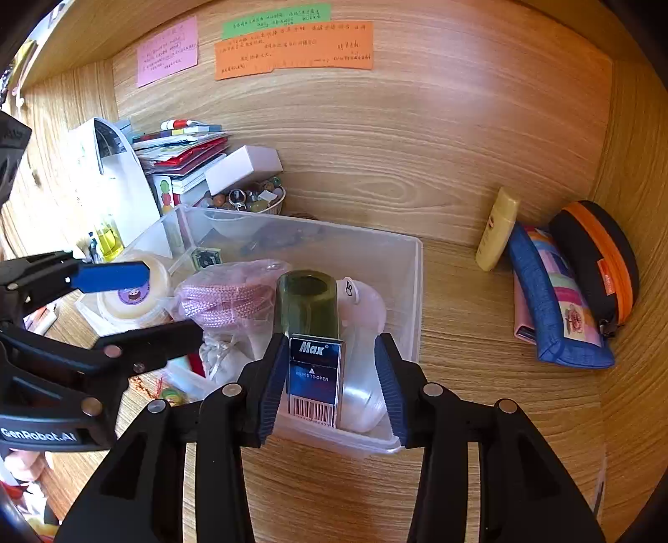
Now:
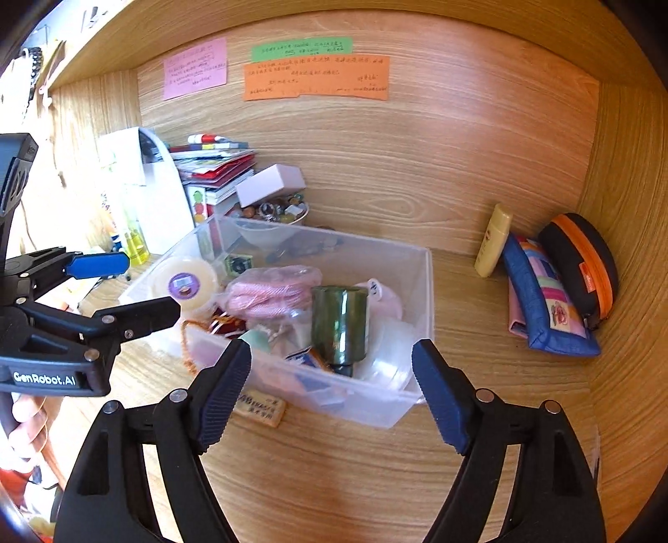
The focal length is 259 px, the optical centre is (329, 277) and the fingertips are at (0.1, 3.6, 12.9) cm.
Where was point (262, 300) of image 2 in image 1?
[210, 306]
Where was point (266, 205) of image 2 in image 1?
[238, 192]
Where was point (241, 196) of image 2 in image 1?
[210, 184]
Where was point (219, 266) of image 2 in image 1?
[187, 261]
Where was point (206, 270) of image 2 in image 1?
[159, 269]
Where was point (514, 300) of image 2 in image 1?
[522, 299]
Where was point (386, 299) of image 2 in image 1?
[366, 301]
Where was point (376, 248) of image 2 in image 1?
[361, 238]
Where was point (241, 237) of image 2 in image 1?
[213, 228]
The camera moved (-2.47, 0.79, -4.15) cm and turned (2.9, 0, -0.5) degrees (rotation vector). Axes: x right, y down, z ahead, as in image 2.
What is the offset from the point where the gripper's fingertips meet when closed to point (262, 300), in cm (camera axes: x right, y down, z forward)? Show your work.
Match in image 1: (210, 306)
Lens distortion: too large to triangulate
Depth by eye ≈ 19.5 cm
Right of the camera ≈ -5.2 cm
Down from the camera ≈ 1.8 cm
Offset = (right, down, depth) - fingertips = (-5.2, 1.8, 19.5) - (0.1, 3.6, 12.9) = (-5.3, -1.8, 6.6) cm
Between the fingers? no
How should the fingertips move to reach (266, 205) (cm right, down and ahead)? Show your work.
Match in image 1: (238, 192)
Lens distortion: too large to triangulate
Depth by eye ≈ 32.6 cm
Right of the camera ≈ -8.4 cm
Down from the camera ≈ -9.5 cm
Offset = (right, down, depth) - fingertips = (-8.4, -9.5, 32.6) - (0.1, 3.6, 12.9) = (-8.5, -13.1, 19.7) cm
Between the fingers? no
